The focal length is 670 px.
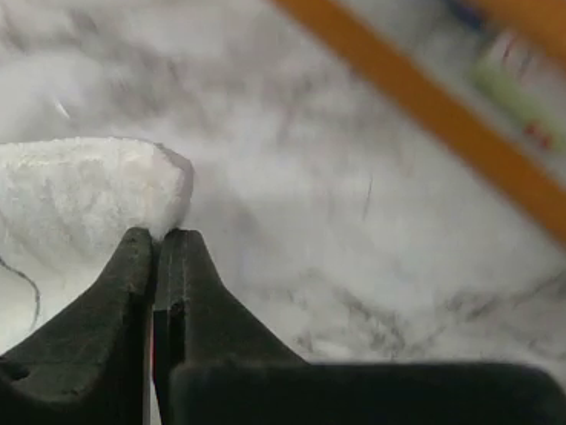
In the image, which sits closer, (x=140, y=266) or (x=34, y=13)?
(x=140, y=266)

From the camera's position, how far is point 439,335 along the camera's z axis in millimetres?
336

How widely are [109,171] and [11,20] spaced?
179mm

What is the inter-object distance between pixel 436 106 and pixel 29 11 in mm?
217

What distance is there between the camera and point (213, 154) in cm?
33.8

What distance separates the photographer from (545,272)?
0.337m

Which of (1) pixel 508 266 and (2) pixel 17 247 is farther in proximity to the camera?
(1) pixel 508 266

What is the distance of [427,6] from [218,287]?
27.1 centimetres

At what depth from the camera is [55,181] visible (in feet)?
0.718

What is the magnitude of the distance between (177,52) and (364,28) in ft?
0.315

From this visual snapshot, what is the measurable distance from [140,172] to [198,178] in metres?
0.127

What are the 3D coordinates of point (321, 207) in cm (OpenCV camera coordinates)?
(1.8, -0.3, 33.7)

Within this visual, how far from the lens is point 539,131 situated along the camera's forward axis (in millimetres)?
298

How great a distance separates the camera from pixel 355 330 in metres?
0.335

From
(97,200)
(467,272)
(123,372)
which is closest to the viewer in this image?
(123,372)

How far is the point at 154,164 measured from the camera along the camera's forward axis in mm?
210

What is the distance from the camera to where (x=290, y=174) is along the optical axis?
33.7 centimetres

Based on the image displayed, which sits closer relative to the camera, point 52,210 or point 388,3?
point 52,210

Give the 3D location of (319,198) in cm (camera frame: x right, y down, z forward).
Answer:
(1.7, -0.7, 33.7)

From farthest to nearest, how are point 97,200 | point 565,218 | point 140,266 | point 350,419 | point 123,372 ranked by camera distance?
1. point 565,218
2. point 97,200
3. point 140,266
4. point 123,372
5. point 350,419

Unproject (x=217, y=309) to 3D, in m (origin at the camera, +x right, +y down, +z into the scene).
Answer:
(-0.010, 0.014, 0.096)

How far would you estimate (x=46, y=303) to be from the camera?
0.236 meters

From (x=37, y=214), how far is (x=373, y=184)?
173 mm
